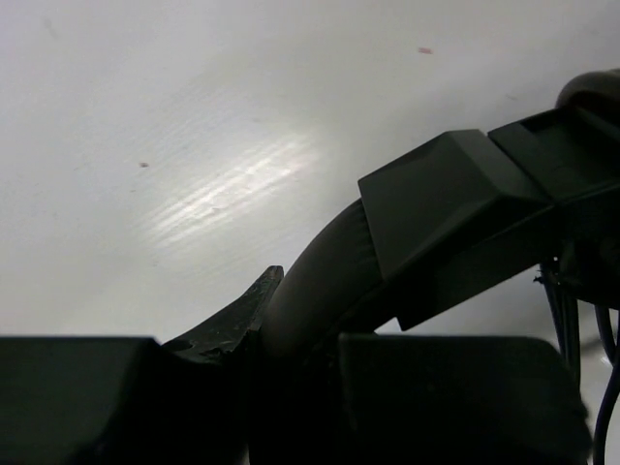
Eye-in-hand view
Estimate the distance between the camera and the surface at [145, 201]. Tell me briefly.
Depth: 28.5 centimeters.
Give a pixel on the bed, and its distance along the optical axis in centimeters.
No bed in view, so I can't say.
